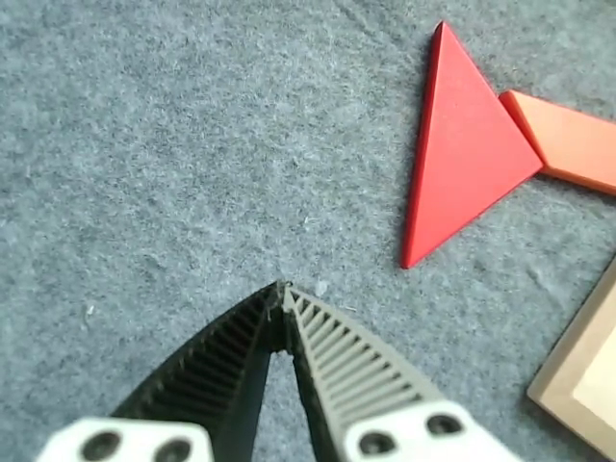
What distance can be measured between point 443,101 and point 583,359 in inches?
4.38

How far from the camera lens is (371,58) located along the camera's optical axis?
0.172m

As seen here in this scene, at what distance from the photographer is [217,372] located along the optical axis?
0.306 feet

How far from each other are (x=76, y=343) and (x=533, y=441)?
174 millimetres

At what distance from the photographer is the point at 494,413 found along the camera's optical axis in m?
0.167

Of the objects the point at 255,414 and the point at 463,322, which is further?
the point at 463,322

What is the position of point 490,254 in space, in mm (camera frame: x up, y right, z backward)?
(-9, 72, -171)

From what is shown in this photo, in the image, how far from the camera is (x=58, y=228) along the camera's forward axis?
6.17 inches

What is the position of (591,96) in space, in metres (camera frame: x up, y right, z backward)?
(0.055, 0.116, -0.178)

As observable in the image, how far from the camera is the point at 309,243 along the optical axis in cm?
16.4

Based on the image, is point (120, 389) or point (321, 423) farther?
point (120, 389)

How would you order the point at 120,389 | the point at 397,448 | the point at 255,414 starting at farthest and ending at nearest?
the point at 120,389 > the point at 255,414 > the point at 397,448

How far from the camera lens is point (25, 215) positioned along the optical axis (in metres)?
0.156

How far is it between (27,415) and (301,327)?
112 mm

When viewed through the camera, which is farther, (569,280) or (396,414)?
(569,280)

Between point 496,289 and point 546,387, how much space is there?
1.53 inches

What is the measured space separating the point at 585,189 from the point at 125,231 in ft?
0.593

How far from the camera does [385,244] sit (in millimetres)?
167

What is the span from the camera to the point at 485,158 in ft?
0.537

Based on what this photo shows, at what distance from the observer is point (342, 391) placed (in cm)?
8.7

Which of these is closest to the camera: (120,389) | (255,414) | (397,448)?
(397,448)

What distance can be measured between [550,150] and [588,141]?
0.054 ft

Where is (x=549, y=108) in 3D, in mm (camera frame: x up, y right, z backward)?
(48, 93, -168)
